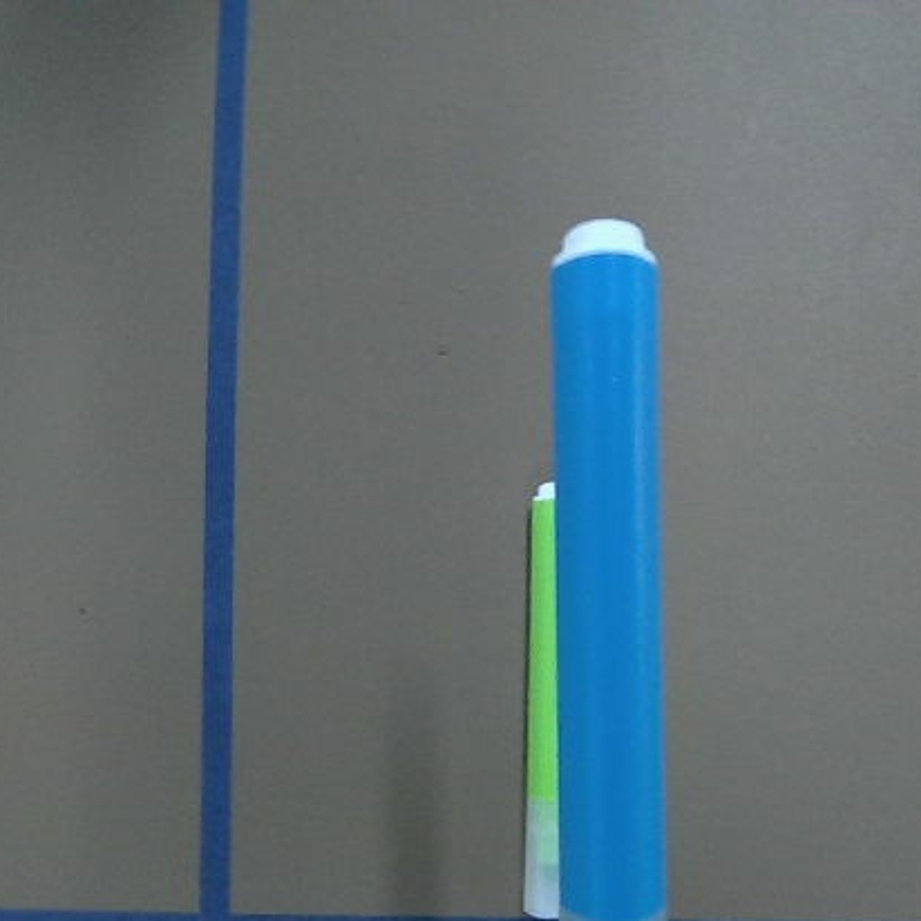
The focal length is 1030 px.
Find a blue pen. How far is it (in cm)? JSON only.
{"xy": [604, 269], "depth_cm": 13.0}
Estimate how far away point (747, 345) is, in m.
0.336
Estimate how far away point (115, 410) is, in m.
0.349
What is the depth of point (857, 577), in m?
0.327
